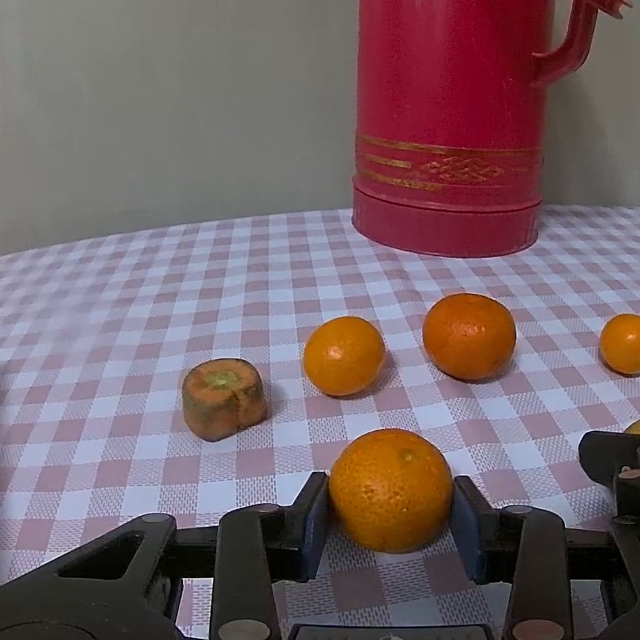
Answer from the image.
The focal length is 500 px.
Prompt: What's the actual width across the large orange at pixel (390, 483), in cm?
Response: ~3.4 cm

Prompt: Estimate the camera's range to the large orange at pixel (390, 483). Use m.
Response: ~0.129 m

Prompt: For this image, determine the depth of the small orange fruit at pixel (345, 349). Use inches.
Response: ~8.0 in

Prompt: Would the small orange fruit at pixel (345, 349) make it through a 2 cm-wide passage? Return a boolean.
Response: False

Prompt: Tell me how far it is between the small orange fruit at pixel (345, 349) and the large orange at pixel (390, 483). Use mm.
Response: ~85 mm

